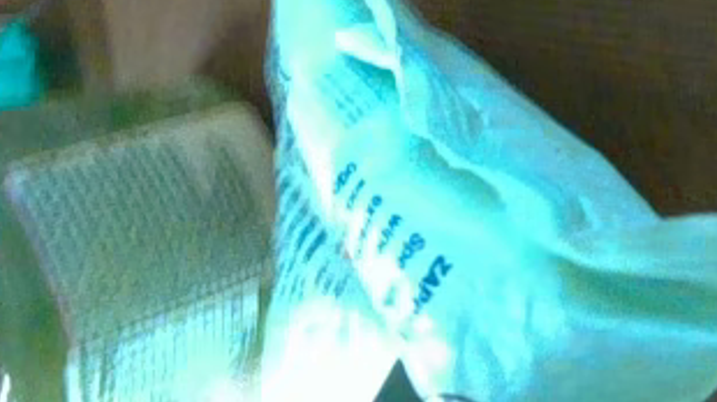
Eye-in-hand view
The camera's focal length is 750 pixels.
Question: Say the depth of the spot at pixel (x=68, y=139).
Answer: 0.14 m

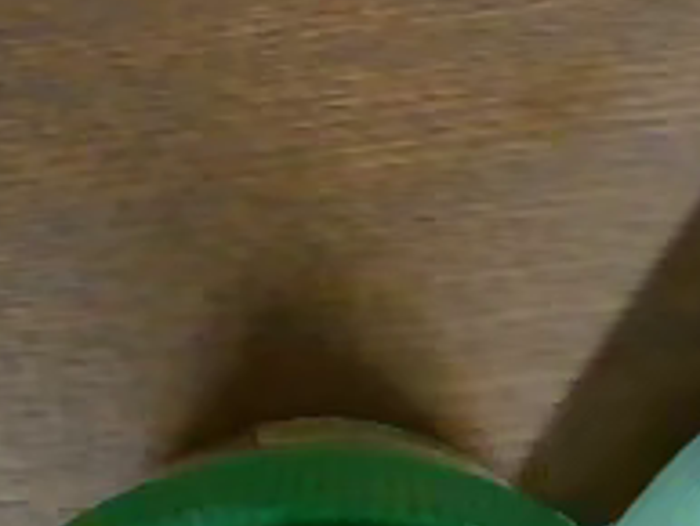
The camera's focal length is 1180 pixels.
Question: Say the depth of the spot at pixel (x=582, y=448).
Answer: 0.15 m

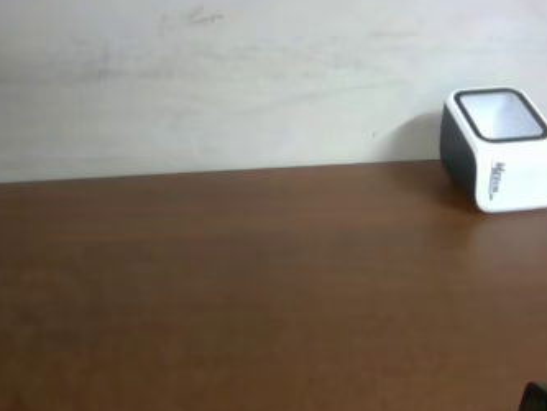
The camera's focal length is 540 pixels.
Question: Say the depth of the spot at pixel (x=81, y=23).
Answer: 0.56 m

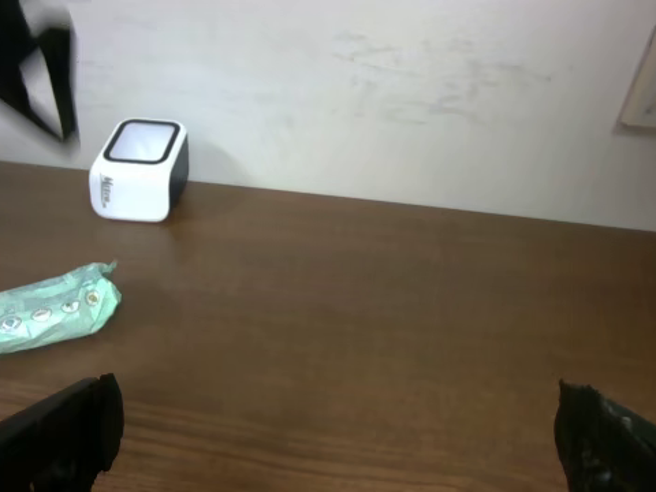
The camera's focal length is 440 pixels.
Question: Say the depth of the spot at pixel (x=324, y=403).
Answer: 0.31 m

